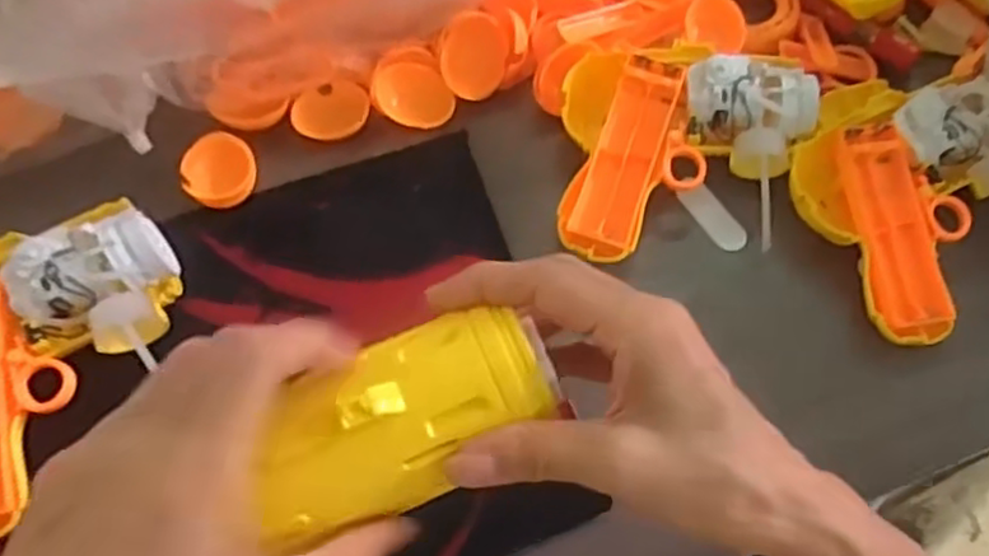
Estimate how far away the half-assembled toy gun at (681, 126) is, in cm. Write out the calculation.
Edges: (561, 240), (819, 85)
Physical size ≈ 16.2 cm
Size in pixels = sqrt((819 - 561)^2 + (240 - 85)^2) = 301 px
Focal length ≈ 810 px
Distance from the camera = focal length * physical size / size in pixels = 810 * 16.2 / 301 = 43.6 cm
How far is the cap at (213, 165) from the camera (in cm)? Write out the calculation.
Edges: (179, 170), (257, 170)
Physical size ≈ 4.2 cm
Size in pixels = 257 - 179 = 78 px
Distance from the camera = focal length * physical size / size in pixels = 810 * 4.2 / 78 = 43.6 cm
